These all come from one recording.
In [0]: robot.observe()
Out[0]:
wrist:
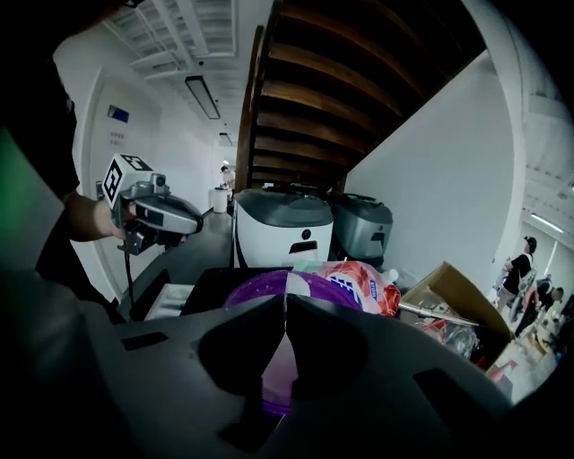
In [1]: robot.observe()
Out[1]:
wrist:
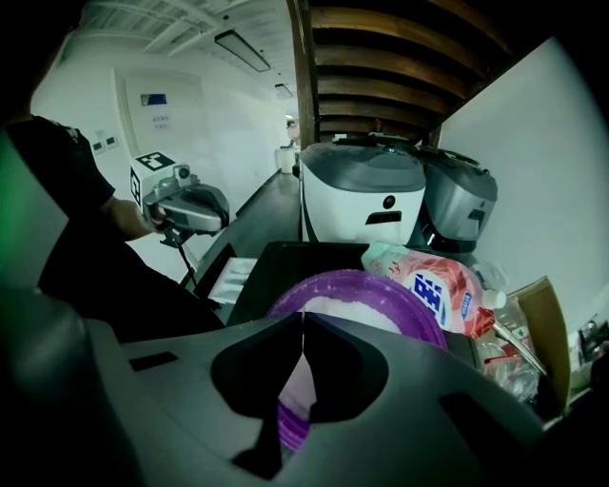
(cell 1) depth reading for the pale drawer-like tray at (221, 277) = 418 millimeters
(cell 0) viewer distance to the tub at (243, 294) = 164 millimeters
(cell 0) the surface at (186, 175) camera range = 2292 millimeters
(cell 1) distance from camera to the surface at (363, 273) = 149 millimeters
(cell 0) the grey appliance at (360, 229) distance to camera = 902 millimeters
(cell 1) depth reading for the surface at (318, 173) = 483 millimeters
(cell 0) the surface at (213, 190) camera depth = 3996 millimeters
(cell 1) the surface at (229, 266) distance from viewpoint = 448 millimeters
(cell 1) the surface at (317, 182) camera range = 500 millimeters
